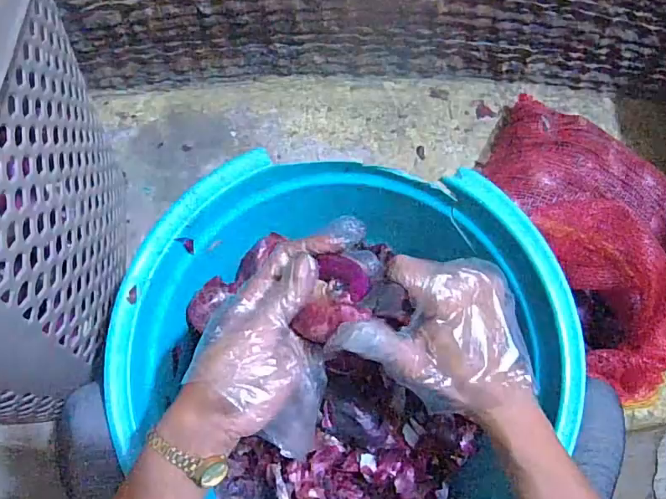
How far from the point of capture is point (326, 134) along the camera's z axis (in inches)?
27.15

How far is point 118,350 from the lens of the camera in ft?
1.25

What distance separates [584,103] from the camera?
750mm

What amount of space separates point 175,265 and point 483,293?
25.5cm

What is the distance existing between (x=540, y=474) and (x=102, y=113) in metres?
0.71

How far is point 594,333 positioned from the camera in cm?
48.6

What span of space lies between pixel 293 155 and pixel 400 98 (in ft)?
0.60

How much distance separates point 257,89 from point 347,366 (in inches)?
17.73

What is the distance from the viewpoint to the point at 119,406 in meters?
0.37

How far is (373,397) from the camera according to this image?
425mm

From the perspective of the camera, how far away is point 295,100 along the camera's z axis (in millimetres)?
706

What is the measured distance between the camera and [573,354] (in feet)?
1.33

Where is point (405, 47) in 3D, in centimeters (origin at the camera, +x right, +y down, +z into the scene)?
(10.4, -27.4, 66.3)

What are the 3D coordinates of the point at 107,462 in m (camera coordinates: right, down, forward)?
(-0.171, 0.165, 0.348)

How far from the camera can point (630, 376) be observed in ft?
1.52

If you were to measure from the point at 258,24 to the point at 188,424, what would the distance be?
1.670 ft

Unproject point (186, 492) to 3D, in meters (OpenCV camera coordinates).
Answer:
(-0.095, 0.164, 0.311)
